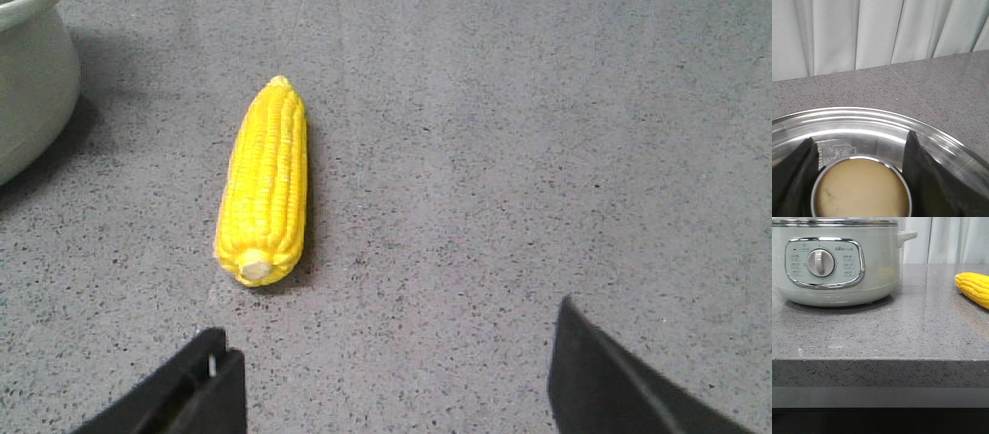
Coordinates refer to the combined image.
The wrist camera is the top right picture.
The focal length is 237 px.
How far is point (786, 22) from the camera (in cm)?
41.0
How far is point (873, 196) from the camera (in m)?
0.09
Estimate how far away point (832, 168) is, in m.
0.10
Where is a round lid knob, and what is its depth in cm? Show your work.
Position in the image: (860, 193)
Opposite edges: (811, 193), (910, 193)
Span in pixels = 910 − 811 = 99 px
Physical span ≈ 4.0 cm
Distance = focal length × physical span ÷ span in pixels = 237 × 4.0 ÷ 99 = 9.6 cm
